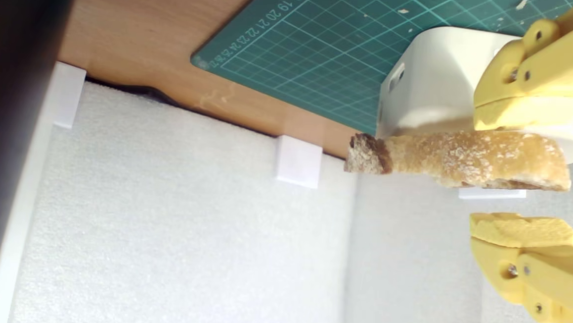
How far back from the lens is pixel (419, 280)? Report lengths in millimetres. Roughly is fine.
498
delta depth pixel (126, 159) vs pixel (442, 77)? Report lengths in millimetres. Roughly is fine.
192
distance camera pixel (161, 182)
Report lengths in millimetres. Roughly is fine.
448
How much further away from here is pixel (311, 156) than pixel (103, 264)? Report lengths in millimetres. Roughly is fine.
178
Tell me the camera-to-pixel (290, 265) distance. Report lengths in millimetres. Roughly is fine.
531
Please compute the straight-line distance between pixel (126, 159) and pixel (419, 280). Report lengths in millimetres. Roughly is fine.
405
